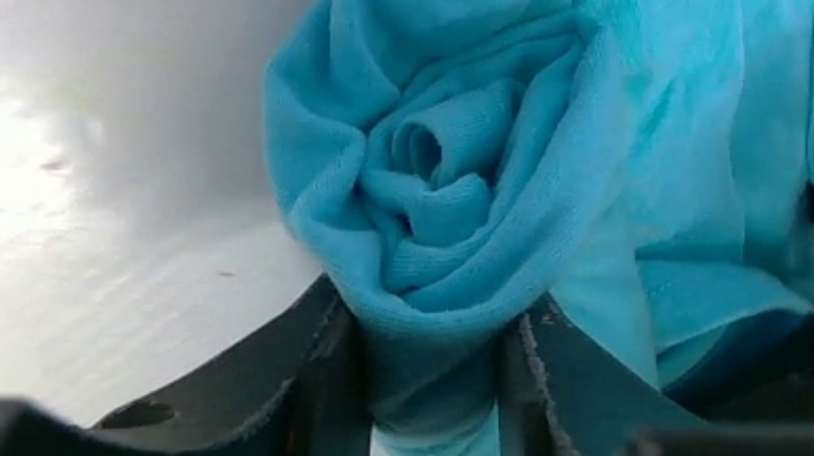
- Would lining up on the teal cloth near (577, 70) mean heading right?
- yes
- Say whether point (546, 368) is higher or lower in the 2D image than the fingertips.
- Point (546, 368) is lower in the 2D image.
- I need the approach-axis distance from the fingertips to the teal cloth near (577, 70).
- Close to 2.4 cm.
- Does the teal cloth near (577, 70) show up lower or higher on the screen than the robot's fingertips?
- The teal cloth near (577, 70) is higher in the frame.
